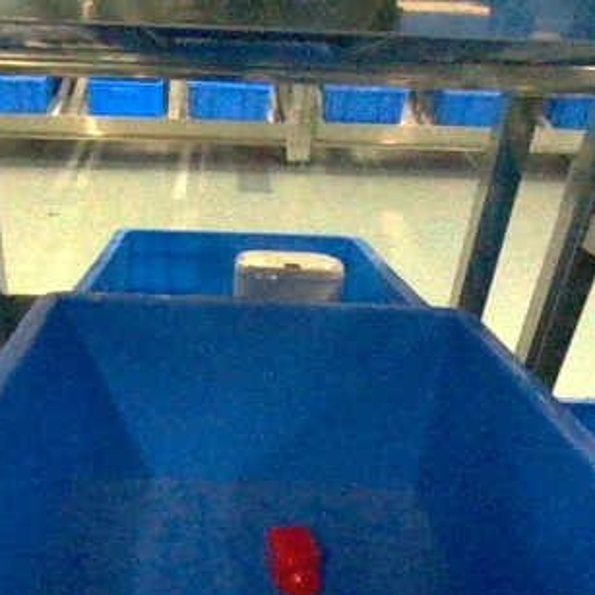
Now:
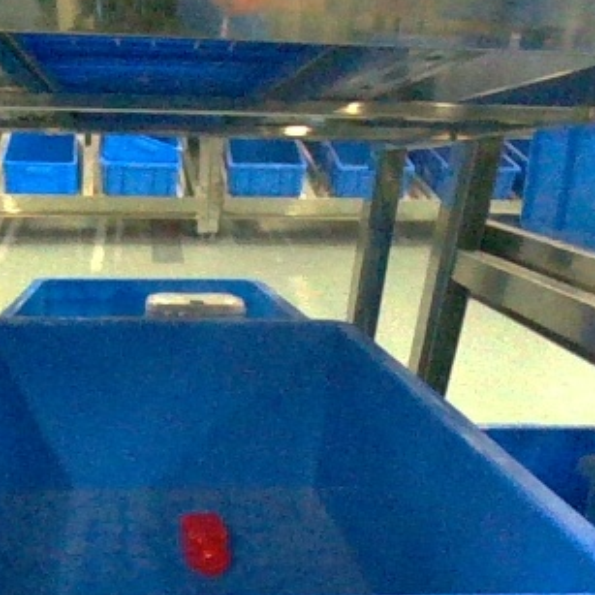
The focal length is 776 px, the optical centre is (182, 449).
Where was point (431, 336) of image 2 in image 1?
[551, 307]
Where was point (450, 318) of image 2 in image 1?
[575, 291]
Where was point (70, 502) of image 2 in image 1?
[148, 494]
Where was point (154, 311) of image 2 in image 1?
[243, 275]
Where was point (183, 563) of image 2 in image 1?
[269, 583]
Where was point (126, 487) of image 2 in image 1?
[208, 479]
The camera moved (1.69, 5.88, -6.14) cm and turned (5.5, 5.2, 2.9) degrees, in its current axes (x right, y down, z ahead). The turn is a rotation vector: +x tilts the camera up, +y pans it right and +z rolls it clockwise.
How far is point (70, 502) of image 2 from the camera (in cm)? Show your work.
Same point in image 1: (148, 494)
Lens distortion: small
With the camera's turn undone = (148, 494) rotated by (-5.5, -5.2, -2.9) degrees = (80, 574)
Parallax in y = 574 - 502 = 72 px
Pixels from centre = 574 - 449 = 125 px
Depth = (focal length · move down - pixels from centre · move ahead) / parallax = (776 · 5.88 - 125 · (-6.14)) / 72 = (4562.88 - (-767.5)) / 72 = 5330.38 / 72 = 74.0 cm
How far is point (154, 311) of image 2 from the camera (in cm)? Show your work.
Same point in image 1: (243, 275)
Lens distortion: small
With the camera's turn undone = (243, 275) rotated by (-5.5, -5.2, -2.9) degrees = (165, 351)
Parallax in y = 351 - 311 = 40 px
Pixels from centre = 351 - 449 = -98 px
Depth = (focal length · move down - pixels from centre · move ahead) / parallax = (776 · 5.88 - (-98) · (-6.14)) / 40 = (4562.88 - 601.72) / 40 = 3961.16 / 40 = 99.0 cm
